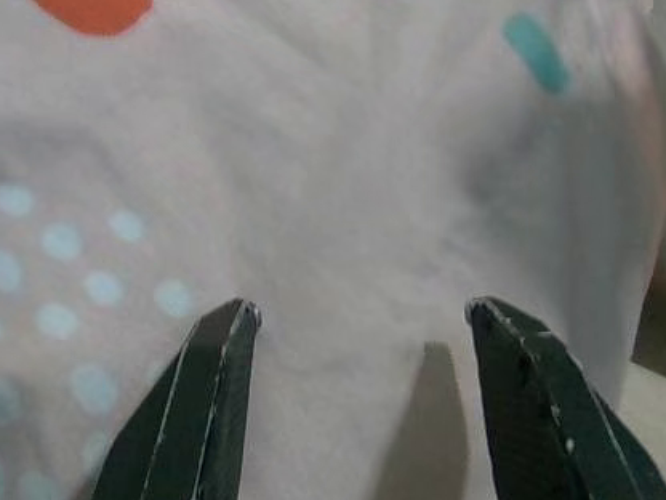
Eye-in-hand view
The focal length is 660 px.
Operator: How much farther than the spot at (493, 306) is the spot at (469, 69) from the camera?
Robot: 44 mm
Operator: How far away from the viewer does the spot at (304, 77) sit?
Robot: 131 mm
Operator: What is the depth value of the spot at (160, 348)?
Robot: 103 mm
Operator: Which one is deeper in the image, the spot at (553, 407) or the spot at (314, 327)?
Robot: the spot at (314, 327)
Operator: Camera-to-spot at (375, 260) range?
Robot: 125 mm
